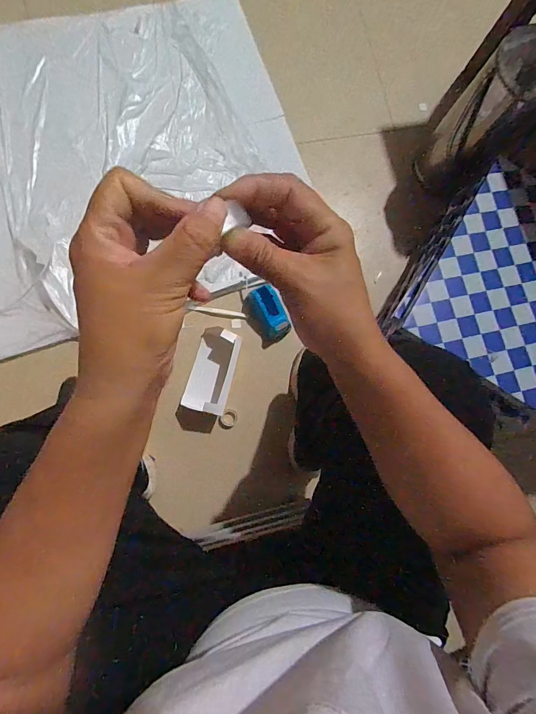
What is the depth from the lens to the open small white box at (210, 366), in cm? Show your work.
Opposite edges: (227, 329), (199, 412)
True span parallel to the image plane ≈ 17.9 cm
Apparent span = sqrt((227 - 199)^2 + (412 - 329)^2) = 88 px
Focal length ≈ 360 px
Depth = focal length * true span / apparent span = 360 * 17.9 / 88 = 73.2 cm
